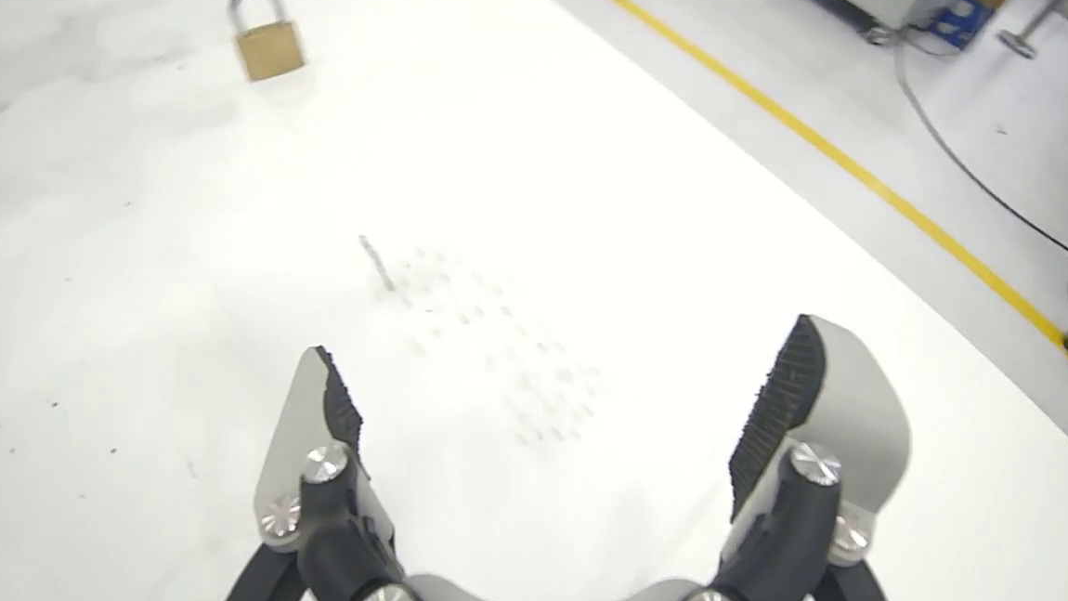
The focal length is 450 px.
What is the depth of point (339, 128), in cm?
31.2
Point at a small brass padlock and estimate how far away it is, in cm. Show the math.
Pixel: (271, 51)
Endpoints: (235, 38), (289, 21)
Apparent size = √((289 - 235)² + (38 - 21)²) = 57 px
Actual size ≈ 4.0 cm
Depth = focal length · actual size / apparent size = 450 · 4.0 / 57 = 31.6 cm
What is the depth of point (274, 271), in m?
0.246
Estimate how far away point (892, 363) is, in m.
0.272
